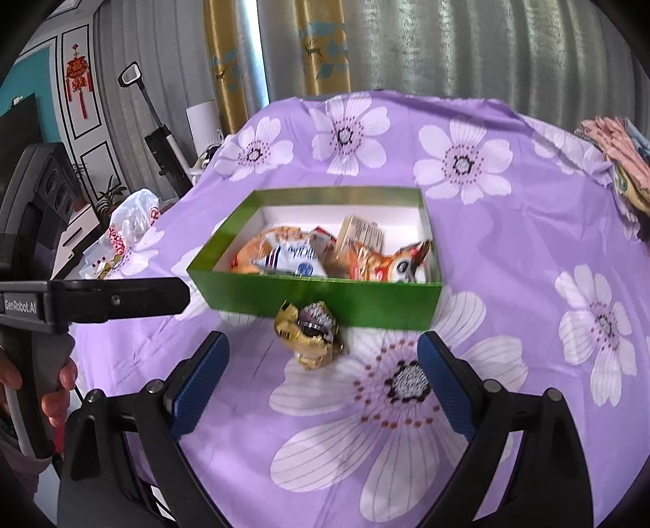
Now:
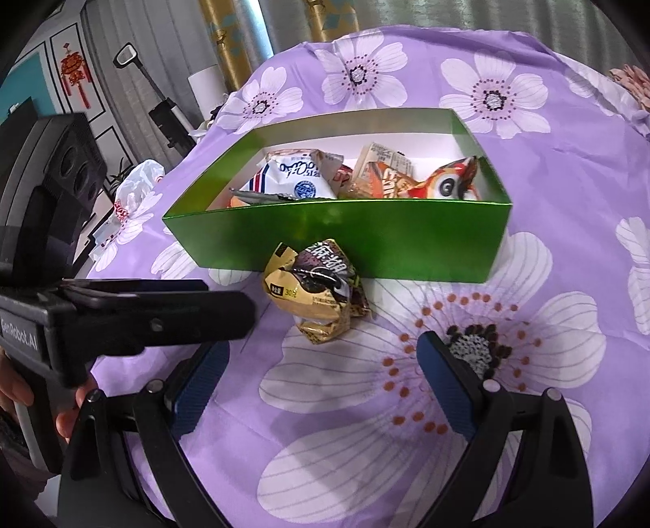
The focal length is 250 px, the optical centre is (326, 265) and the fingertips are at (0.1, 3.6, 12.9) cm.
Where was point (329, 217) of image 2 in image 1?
[320, 287]
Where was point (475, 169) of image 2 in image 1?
[426, 251]
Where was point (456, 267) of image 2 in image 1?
[407, 320]
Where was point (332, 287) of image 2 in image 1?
[322, 334]
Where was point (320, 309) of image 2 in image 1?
[313, 348]
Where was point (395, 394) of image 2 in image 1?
[361, 403]
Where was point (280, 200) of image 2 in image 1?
[288, 275]
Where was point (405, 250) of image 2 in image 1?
[371, 309]
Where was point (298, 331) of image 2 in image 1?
[296, 362]
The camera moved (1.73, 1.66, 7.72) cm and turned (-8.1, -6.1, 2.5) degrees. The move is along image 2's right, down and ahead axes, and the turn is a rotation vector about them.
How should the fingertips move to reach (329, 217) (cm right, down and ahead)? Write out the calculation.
Match in image 1: (320, 287)
Lens distortion: small
Without the rotation = (320, 287) rotated by (8.1, 6.1, -2.5) degrees = (347, 251)
Shift in y = 251 - 217 = 34 px
Pixels from centre = 251 - 265 = -14 px
Depth = (focal length * move down - pixels from centre * move ahead) / shift = (250 * 1.66 - (-14) * 7.72) / 34 = (415 - (-108.08)) / 34 = 523.08 / 34 = 15.4 cm
Right of the camera = (x - centre x) * depth / focal length = (329 - 326) * 15.4 / 250 = 0.2 cm
Down from the camera = (y - centre y) * depth / focal length = (217 - 265) * 15.4 / 250 = -3.0 cm
From the fingertips = (right, down, depth) - fingertips = (0.2, -3.0, 15.4) - (0.1, 3.6, 12.9) = (0.1, -6.6, 2.5) cm
Would closing now pinch that exact spot? no
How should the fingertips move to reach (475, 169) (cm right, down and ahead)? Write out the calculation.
Match in image 1: (426, 251)
Lens distortion: too large to triangulate
Depth ~ 15.3 cm
Right of the camera ~ 11.1 cm
Down from the camera ~ -7.2 cm
From the fingertips = (right, down, depth) - fingertips = (11.1, -7.2, 15.3) - (0.1, 3.6, 12.9) = (11.0, -10.8, 2.4) cm
Would closing now pinch that exact spot? no
